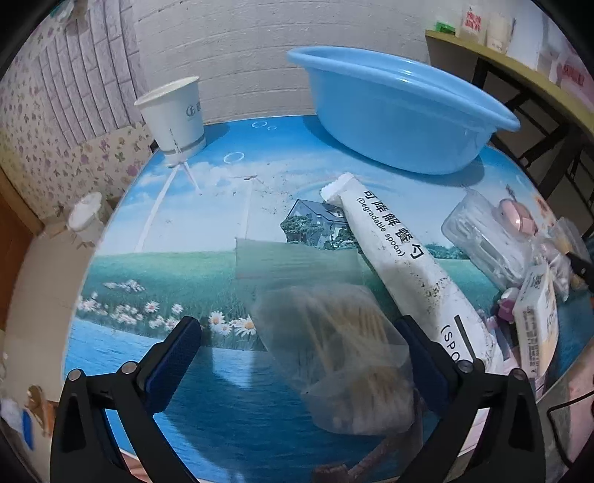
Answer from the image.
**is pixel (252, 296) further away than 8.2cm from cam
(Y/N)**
Y.

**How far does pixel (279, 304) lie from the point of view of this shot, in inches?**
Approx. 4.3in.

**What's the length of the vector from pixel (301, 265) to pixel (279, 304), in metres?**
Approx. 0.033m.

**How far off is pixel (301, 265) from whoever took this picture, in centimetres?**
Approx. 13.5cm.

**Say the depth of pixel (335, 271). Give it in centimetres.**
Approx. 13.3cm.

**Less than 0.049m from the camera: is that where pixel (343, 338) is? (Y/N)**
N.

